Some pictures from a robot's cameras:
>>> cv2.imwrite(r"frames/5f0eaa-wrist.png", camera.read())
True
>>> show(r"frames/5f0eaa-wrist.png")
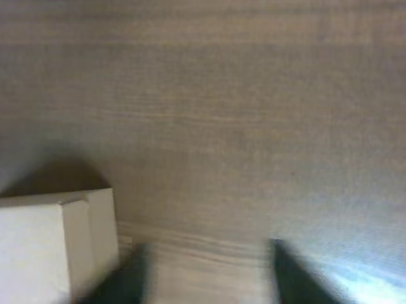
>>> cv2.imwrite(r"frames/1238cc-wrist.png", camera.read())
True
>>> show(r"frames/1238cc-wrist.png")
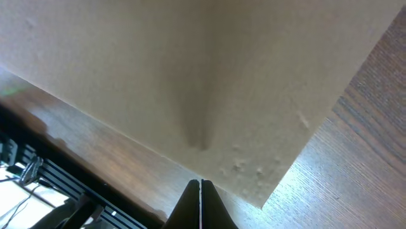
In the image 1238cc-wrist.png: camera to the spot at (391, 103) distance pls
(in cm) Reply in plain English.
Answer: Estimated at 19.7 cm.
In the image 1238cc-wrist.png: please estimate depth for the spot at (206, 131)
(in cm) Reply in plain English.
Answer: The depth is 10.5 cm.
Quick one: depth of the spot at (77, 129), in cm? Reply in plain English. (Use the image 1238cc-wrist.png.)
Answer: About 31.5 cm from the camera.
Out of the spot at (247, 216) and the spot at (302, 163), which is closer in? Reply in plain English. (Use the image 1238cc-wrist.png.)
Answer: The spot at (302, 163), by the look of it.
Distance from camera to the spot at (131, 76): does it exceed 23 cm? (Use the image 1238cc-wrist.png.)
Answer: no
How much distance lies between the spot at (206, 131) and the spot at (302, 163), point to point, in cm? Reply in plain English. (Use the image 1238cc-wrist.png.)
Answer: The distance is about 19.3 cm.
